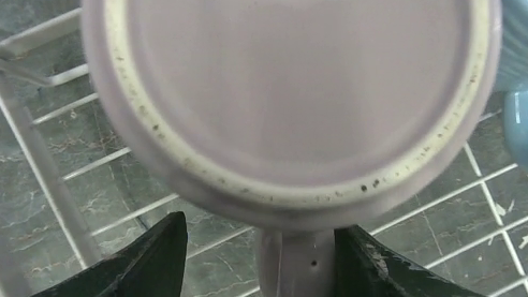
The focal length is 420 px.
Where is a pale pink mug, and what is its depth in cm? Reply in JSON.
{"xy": [288, 50], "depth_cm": 9.7}
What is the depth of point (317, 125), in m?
0.10
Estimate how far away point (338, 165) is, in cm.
9.8
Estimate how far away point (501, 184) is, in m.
0.24
